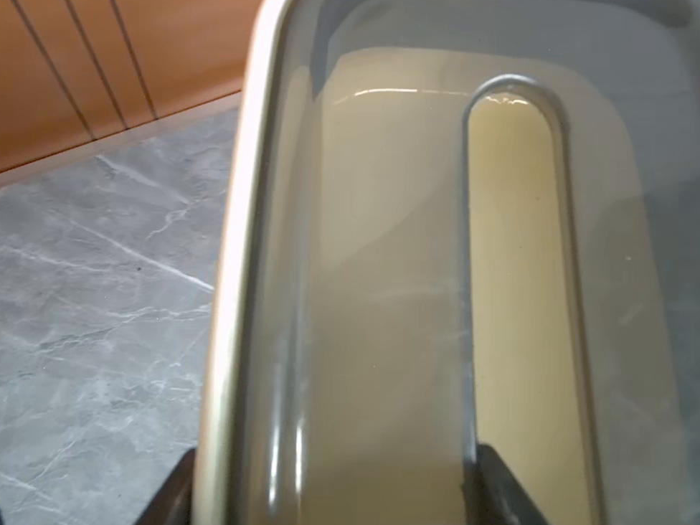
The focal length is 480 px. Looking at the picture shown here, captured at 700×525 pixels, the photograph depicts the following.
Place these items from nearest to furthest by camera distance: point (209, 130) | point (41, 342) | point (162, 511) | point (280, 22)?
point (162, 511)
point (280, 22)
point (41, 342)
point (209, 130)

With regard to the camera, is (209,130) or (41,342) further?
(209,130)

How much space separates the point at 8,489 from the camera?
415 mm

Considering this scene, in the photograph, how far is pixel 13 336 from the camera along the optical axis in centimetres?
45.4

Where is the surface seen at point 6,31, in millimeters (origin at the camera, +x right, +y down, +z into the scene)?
(-298, -188, 395)

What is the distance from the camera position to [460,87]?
0.105 m

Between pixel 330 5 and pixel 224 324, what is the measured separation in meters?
0.067

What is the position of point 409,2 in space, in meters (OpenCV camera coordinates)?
(0.013, -0.055, 0.104)

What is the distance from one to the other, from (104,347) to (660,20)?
0.480 meters

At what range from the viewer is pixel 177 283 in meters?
0.487

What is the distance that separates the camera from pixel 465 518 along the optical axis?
0.276 ft

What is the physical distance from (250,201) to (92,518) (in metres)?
0.427

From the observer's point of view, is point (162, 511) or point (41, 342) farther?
point (41, 342)

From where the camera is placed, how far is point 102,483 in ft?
1.391

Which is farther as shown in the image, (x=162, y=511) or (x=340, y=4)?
(x=340, y=4)

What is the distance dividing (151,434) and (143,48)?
350mm

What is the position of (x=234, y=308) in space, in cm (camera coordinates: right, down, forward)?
(-2.0, 0.7, 8.6)

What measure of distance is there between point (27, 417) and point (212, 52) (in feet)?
1.246

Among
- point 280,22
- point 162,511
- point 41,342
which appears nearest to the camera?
point 162,511

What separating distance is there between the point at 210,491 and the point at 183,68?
533mm

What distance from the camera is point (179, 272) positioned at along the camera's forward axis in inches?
19.38

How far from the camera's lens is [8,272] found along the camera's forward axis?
1.553 ft

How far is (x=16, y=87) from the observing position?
44.4 centimetres
